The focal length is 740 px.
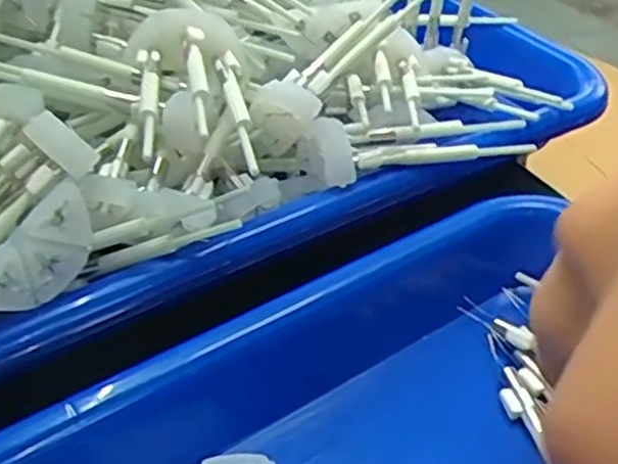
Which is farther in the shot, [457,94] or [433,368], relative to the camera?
[457,94]

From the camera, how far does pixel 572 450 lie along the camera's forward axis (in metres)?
0.087

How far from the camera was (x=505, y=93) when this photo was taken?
0.280m

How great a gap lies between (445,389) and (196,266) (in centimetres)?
8.1

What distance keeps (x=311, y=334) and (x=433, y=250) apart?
0.048 meters

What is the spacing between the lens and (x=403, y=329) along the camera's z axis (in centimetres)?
22.6

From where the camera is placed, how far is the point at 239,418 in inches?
7.96

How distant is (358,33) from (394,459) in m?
0.148

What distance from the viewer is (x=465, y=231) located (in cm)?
23.2

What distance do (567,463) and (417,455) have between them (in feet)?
0.387

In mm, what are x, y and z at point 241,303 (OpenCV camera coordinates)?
(-21, 22, 235)

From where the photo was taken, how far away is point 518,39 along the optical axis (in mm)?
322

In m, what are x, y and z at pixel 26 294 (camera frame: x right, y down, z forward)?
(-0.073, 0.016, 0.193)

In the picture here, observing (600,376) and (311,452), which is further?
(311,452)

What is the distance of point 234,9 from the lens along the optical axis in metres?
0.266

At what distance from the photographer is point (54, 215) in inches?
7.67

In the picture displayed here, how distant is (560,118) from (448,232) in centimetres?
7.7

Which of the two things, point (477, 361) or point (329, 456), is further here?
point (477, 361)

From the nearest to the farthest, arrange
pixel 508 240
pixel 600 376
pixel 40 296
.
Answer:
1. pixel 600 376
2. pixel 40 296
3. pixel 508 240

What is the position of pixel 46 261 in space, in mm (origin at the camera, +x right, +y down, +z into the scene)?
(-68, 8, 195)

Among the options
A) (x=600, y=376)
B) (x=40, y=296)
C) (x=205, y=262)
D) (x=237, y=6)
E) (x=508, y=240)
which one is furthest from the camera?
(x=237, y=6)

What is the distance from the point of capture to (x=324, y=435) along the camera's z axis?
0.669ft

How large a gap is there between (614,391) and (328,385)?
0.133 metres
